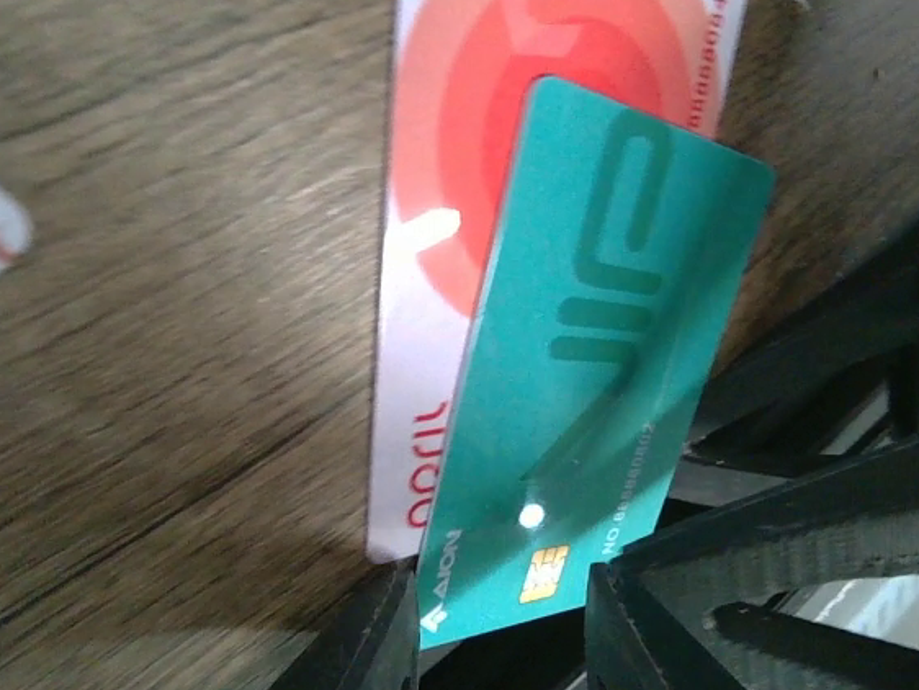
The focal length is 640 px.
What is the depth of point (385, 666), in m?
0.075
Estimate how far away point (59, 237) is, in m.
0.057
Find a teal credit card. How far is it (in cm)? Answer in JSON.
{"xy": [632, 216], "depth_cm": 9.4}
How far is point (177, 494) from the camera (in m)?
0.071
